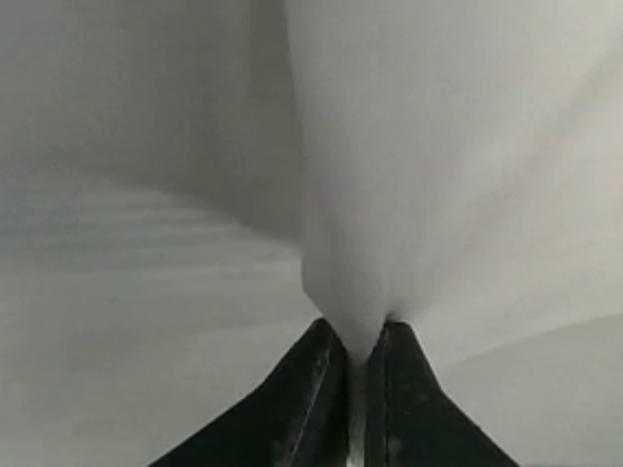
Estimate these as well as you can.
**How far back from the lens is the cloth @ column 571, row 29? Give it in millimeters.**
146 millimeters

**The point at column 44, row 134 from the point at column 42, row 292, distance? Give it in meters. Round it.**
0.03 meters

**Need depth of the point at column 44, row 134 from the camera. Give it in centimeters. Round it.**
13 centimeters

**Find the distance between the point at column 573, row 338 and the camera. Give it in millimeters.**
213 millimeters

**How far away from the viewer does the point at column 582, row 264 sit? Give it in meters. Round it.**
0.19 meters

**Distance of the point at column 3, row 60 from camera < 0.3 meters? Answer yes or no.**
Yes

